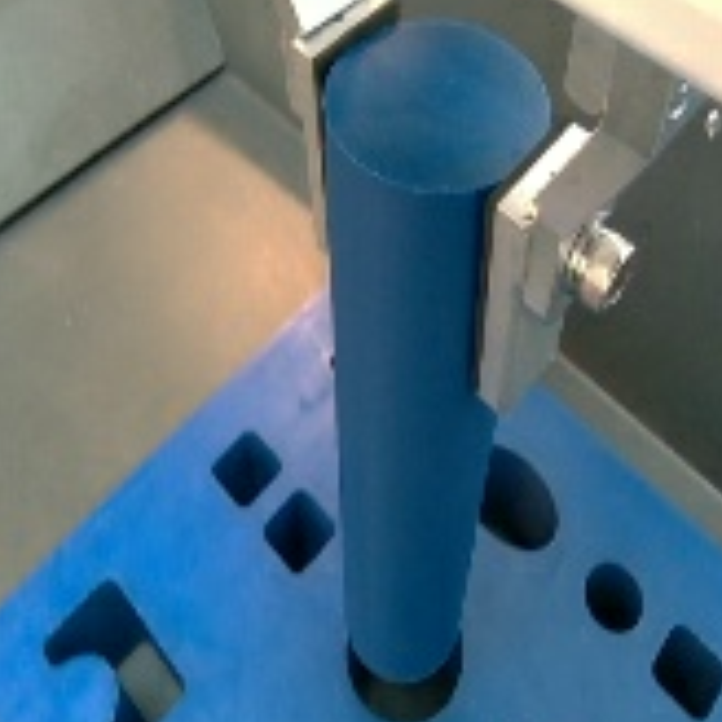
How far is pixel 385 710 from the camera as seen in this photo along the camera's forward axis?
0.24 meters

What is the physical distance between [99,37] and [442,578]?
0.41 metres

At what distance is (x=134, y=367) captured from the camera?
38.8cm

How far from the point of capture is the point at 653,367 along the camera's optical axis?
1.123 feet

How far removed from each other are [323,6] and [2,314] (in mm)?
345

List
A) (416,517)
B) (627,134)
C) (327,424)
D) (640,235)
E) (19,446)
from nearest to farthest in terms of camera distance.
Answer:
1. (627,134)
2. (416,517)
3. (327,424)
4. (640,235)
5. (19,446)

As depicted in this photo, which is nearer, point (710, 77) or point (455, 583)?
point (710, 77)

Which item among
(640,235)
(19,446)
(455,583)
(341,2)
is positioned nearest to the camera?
(341,2)

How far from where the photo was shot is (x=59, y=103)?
0.46 meters

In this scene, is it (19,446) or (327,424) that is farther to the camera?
(19,446)

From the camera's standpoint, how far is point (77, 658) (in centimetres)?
27.6

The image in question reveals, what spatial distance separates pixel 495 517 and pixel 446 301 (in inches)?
8.51

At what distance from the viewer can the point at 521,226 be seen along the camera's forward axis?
0.11m

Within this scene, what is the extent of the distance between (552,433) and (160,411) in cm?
20.6

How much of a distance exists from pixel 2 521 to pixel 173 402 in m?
0.09

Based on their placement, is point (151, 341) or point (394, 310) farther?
point (151, 341)

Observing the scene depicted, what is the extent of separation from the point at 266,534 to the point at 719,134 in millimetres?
224

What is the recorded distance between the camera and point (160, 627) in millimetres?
259

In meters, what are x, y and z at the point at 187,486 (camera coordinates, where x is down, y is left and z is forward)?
(0.040, 0.072, 0.289)

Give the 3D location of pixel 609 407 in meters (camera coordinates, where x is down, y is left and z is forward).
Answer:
(0.019, -0.134, 0.364)

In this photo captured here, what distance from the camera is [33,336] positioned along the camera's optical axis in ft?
1.31

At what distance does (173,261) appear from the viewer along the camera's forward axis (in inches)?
16.80

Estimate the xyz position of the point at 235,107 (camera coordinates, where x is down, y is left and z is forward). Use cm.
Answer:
(-13.3, 8.8, 49.9)
